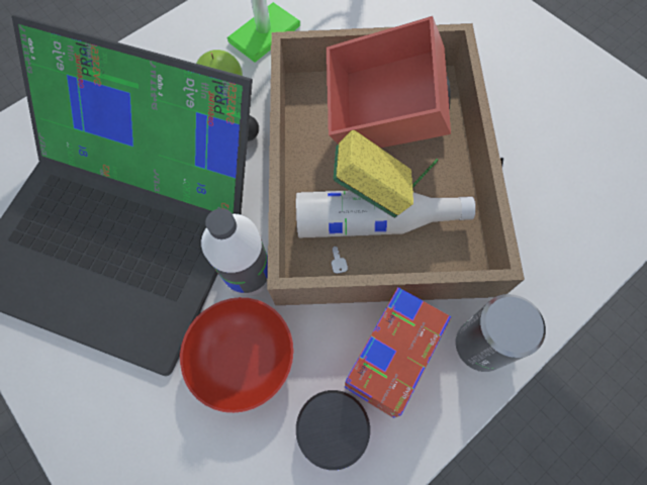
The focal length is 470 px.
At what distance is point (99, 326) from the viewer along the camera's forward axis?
606 millimetres

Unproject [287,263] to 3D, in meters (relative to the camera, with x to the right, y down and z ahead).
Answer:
(-0.049, 0.028, 0.641)

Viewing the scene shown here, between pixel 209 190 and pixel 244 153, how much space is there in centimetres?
8.2

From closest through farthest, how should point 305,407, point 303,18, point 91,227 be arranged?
1. point 305,407
2. point 91,227
3. point 303,18

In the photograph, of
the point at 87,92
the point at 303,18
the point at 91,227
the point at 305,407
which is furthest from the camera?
the point at 303,18

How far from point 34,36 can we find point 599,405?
1333 millimetres

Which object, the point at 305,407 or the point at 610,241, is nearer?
the point at 305,407

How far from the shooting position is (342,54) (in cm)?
63.9

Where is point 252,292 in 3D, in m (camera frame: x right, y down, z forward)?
(-0.093, 0.065, 0.616)

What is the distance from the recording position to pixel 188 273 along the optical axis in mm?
629

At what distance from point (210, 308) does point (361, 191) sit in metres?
0.234

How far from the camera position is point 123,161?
0.657 m

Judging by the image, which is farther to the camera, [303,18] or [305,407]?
[303,18]

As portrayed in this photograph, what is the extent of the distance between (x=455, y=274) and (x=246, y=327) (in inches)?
10.63

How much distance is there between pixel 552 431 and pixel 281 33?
105.4 cm

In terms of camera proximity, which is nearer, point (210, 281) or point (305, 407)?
point (305, 407)

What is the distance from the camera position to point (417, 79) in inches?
25.19

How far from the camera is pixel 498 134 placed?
0.713 m

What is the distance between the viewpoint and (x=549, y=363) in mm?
1175

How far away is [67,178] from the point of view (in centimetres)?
69.2

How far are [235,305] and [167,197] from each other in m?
0.195

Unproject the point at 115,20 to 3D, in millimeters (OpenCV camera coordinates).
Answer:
(-732, -782, 1661)

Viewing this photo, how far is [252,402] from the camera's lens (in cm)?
55.1
